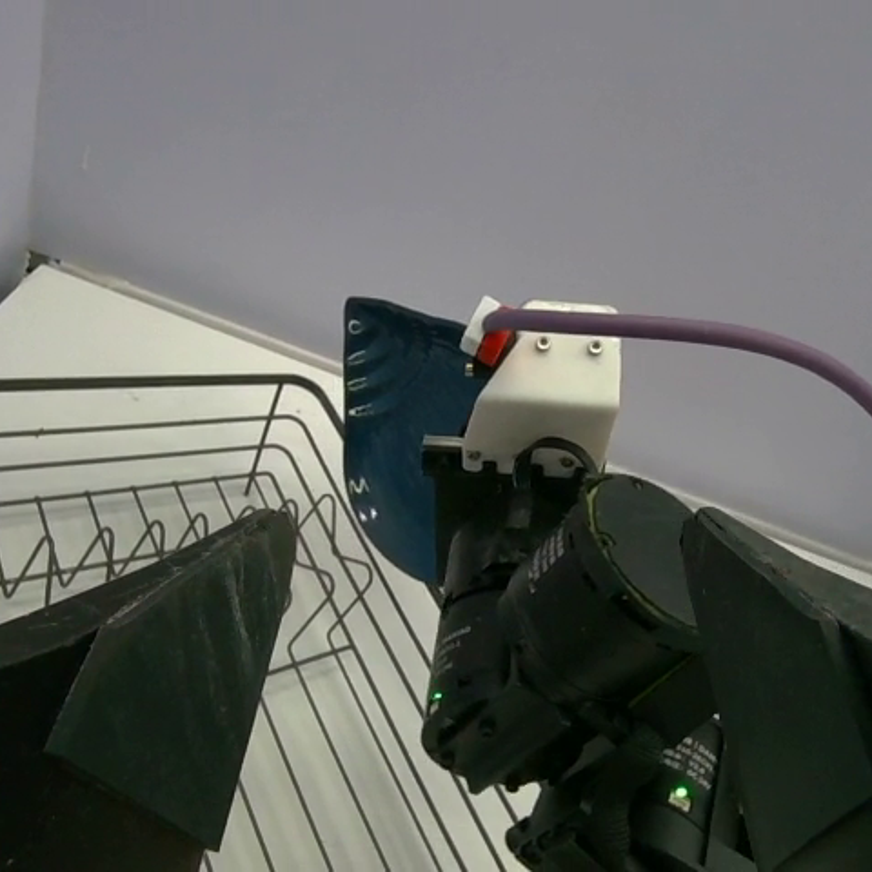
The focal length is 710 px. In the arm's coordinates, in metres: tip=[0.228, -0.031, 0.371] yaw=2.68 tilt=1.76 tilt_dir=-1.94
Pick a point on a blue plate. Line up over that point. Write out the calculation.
Blue plate: at (393, 418)
Where the gripper would land: below the image
Error right in the image ≈ 0.012 m
Error up in the image ≈ 0.270 m
Image right, in the arm's axes = (cos(yaw), sin(yaw)) = (cos(2.68), sin(2.68)) = (-0.895, 0.445)
Image up, in the arm's axes = (-sin(yaw), cos(yaw)) = (-0.445, -0.895)
Move = error right × image right + error up × image up = 0.012 × (-0.895, 0.445) + 0.270 × (-0.445, -0.895) = (-0.131, -0.236) m
New position = tip + move = (0.228, -0.031) + (-0.131, -0.236) = (0.097, -0.267) m
Length of the move = √((-0.131)² + (-0.236)²) = 0.270 m
Already lined up (within 0.02 m)? 0.270 ≥ 0.02, so no
